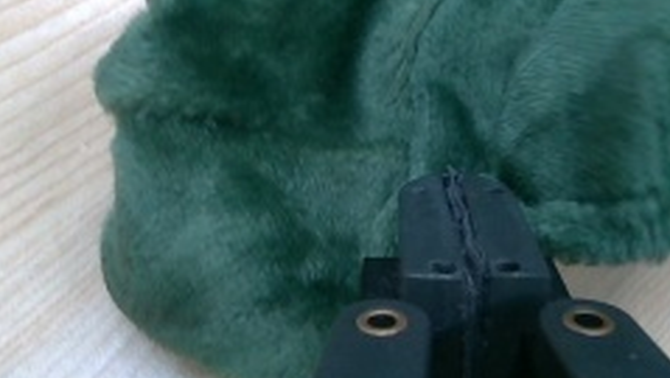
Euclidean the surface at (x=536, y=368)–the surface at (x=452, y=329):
1.2 cm.
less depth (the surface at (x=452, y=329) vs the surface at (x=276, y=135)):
The surface at (x=452, y=329).
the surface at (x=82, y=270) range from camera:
15.7 cm.
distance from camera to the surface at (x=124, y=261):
11.8 cm.
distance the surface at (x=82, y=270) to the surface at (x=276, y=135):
6.1 cm.
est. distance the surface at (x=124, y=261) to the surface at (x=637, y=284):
14.0 cm.
